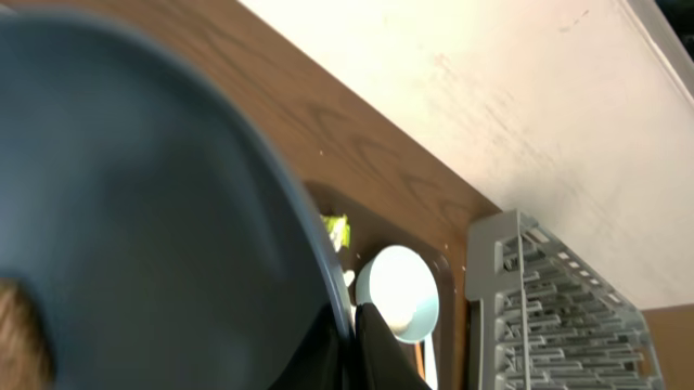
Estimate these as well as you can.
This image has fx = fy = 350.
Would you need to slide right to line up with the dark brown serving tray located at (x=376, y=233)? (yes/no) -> yes
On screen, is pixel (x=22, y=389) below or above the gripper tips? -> below
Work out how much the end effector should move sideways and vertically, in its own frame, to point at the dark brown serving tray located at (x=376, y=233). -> 2 inches to the right; 8 inches down
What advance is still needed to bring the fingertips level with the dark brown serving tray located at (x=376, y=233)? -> approximately 14 inches
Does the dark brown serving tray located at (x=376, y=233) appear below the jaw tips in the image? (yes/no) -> no
